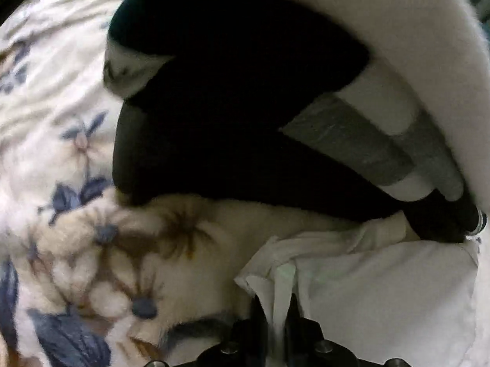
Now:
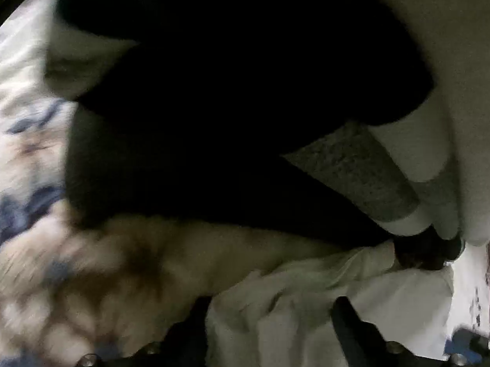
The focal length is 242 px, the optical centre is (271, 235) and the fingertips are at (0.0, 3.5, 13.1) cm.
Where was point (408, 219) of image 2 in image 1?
[408, 181]
